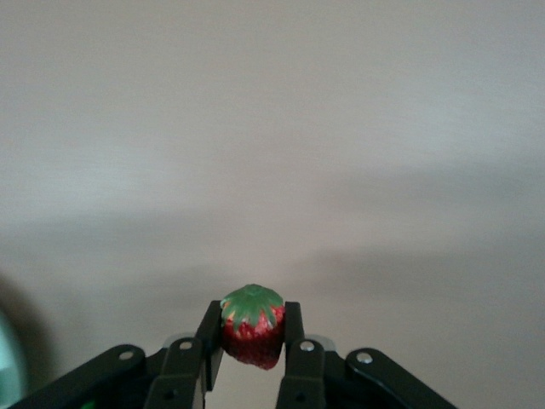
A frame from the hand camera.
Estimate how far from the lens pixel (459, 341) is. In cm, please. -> 25.9 centimetres
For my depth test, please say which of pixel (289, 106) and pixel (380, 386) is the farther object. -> pixel (289, 106)
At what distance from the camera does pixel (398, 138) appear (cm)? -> 24.7 centimetres
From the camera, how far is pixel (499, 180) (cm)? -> 24.7 centimetres
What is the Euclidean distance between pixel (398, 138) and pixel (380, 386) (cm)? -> 19.4 centimetres
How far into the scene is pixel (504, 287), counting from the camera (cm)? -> 25.4 centimetres
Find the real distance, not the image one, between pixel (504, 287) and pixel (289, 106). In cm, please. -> 21.7 centimetres
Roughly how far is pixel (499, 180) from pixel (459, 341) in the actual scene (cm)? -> 12.9 centimetres
